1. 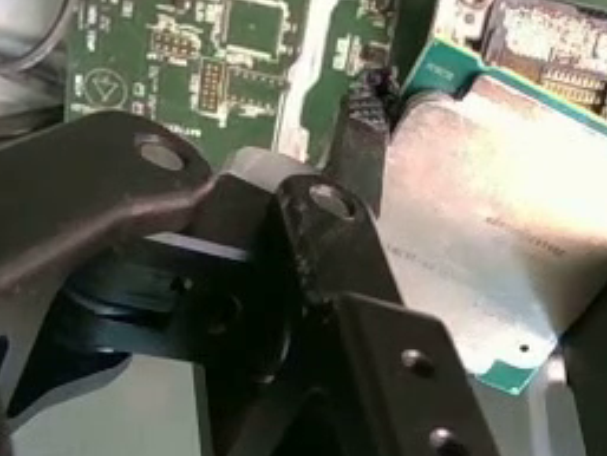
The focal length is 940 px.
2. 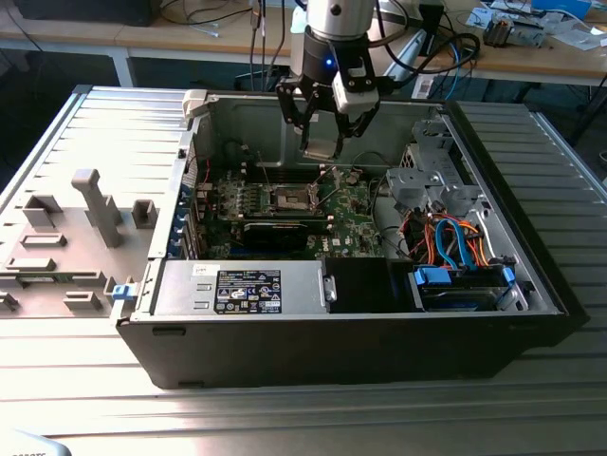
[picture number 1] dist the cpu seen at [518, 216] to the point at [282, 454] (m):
0.06
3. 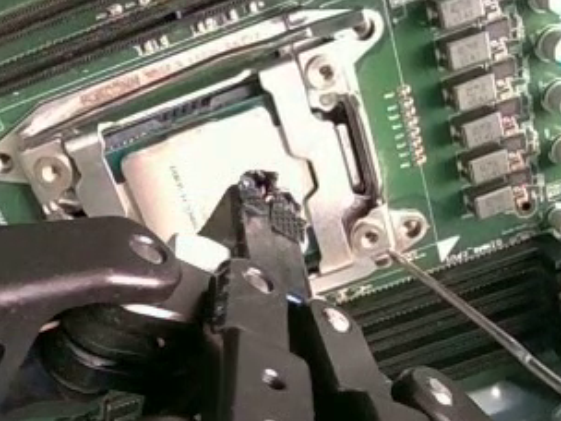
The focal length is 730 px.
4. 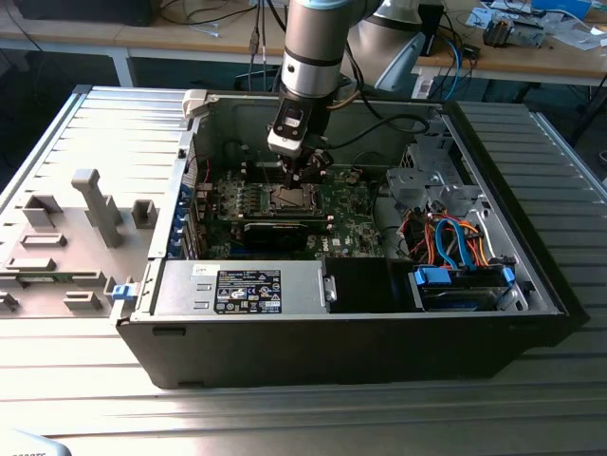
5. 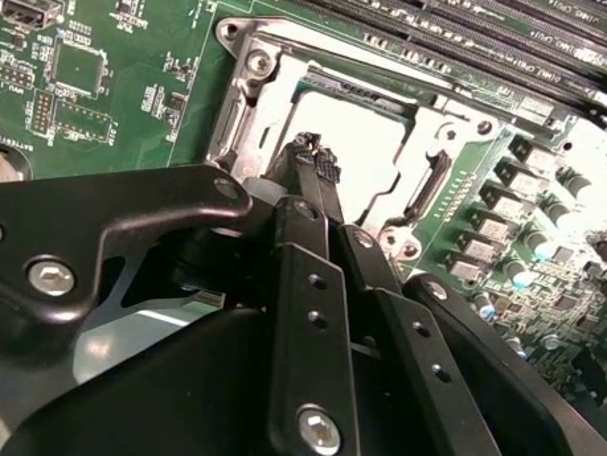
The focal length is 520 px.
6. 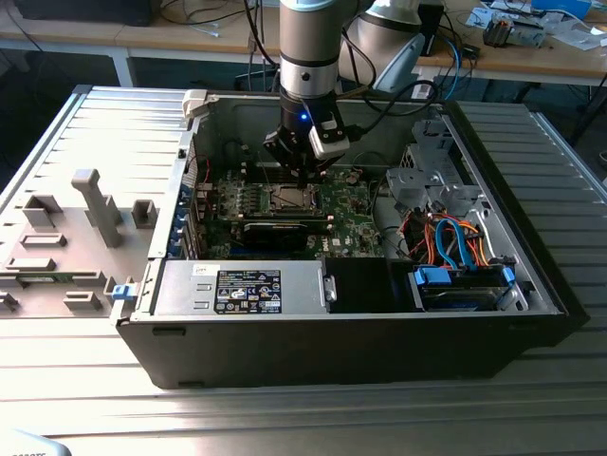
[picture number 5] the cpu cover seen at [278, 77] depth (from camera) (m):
0.17
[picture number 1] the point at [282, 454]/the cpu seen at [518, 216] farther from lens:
cpu seen at [518, 216]
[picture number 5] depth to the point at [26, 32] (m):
0.16
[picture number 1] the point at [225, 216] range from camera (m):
0.12
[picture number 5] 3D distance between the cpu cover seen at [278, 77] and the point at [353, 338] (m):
0.10
